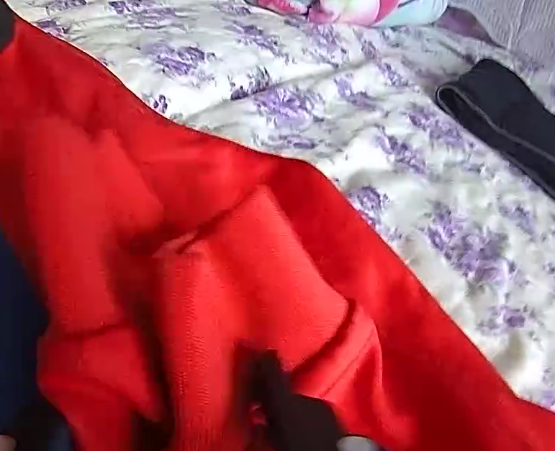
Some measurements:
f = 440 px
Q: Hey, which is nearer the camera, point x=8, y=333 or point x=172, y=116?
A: point x=8, y=333
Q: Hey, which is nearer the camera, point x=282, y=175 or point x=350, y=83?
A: point x=282, y=175
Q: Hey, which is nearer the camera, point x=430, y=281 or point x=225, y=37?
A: point x=430, y=281
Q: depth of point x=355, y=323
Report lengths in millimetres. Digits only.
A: 123
